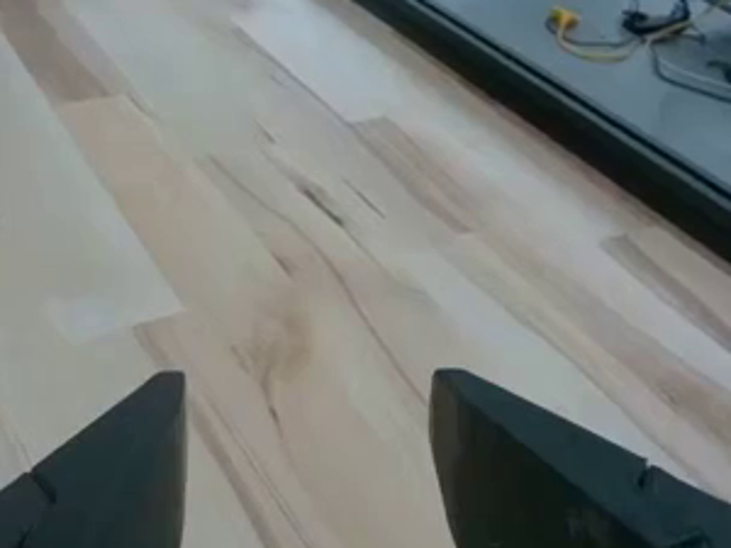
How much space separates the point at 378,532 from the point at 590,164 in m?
0.246

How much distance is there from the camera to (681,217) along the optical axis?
1.235 feet

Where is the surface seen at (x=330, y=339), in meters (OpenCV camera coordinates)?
(-0.013, 0.022, 0.272)

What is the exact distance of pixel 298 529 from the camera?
0.700 feet

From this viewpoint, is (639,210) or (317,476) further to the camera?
(639,210)

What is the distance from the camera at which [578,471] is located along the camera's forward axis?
3.06 inches

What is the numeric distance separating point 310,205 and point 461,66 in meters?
0.174

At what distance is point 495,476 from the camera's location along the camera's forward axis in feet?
0.289

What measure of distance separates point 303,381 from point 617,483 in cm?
18.5

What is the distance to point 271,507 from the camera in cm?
21.6

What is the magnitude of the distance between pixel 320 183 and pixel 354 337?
9.3cm

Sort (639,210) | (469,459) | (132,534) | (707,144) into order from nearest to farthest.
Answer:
1. (132,534)
2. (469,459)
3. (639,210)
4. (707,144)

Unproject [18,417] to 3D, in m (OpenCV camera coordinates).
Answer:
(-0.101, 0.042, 0.217)

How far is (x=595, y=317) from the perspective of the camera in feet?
1.029

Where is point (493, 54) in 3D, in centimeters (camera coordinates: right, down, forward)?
(6.8, -12.1, 44.9)

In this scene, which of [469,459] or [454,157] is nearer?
[469,459]

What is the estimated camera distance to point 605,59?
283.1cm

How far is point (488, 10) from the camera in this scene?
290.7cm

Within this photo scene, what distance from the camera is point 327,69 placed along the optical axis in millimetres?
432

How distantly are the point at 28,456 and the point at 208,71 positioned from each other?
0.250m

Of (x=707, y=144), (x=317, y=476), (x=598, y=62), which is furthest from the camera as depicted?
(x=598, y=62)

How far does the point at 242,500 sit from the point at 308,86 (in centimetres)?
25.4
